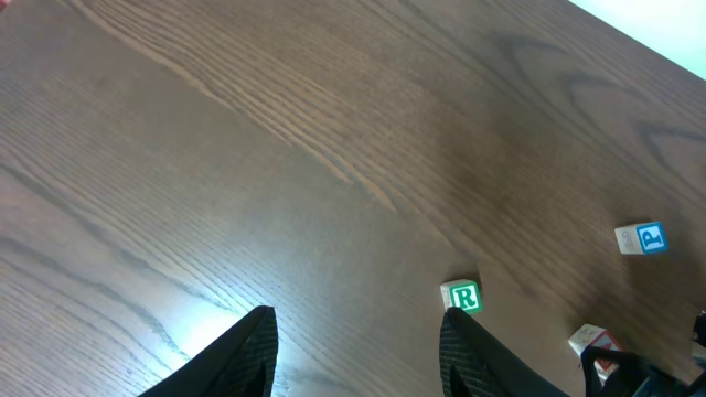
Q: What's the depth of the cube at (641,237) in this frame in inches?
A: About 14.9 inches.
Q: Before grasping the cube at (641,237), should you move the gripper right? (yes/no)
A: Yes.
